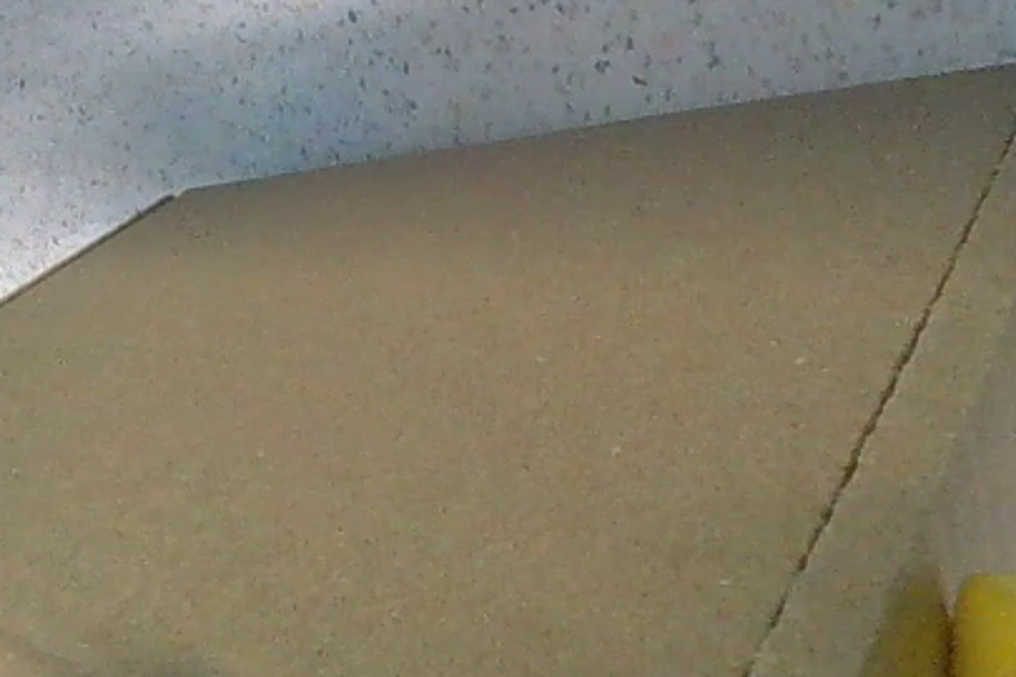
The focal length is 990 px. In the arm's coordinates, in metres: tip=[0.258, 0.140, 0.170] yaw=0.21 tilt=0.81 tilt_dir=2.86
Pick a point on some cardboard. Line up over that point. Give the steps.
Cardboard: pixel (533, 495)
Going straight down, the gripper lands at: (447, 630)
Gap right in the picture ≈ -0.006 m, ignoring height (the point only appears right of the landing spot because of the viewpoint)
Gap up in the picture ≈ 0.006 m
Picture right, in the arm's axes = (cos(yaw), sin(yaw)) = (cos(0.21), sin(0.21)) = (0.978, 0.208)
Picture up, in the arm's axes = (-sin(yaw), cos(yaw)) = (-0.208, 0.978)
Move = gap right * picture right + gap up * picture up = -0.006 * (0.978, 0.208) + 0.006 * (-0.208, 0.978) = (-0.007, 0.005) m
Target = tip + move = (0.258, 0.140) + (-0.007, 0.005) = (0.251, 0.145) m
Length of the move = sqrt((-0.007)^2 + 0.005^2) = 0.009 m
Lined up before the move (within 0.02 m)? 0.009 < 0.02, so yes
